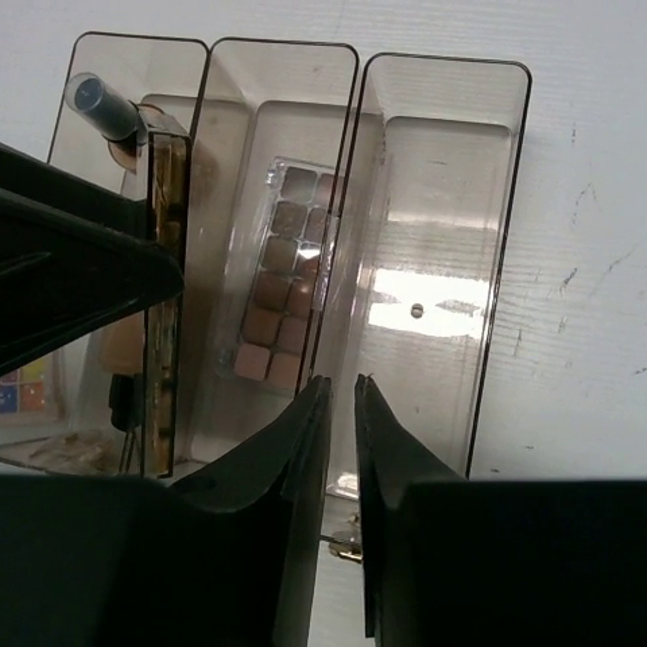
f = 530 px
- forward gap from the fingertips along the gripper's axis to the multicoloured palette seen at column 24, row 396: 3.6 in
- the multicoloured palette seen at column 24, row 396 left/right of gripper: Left
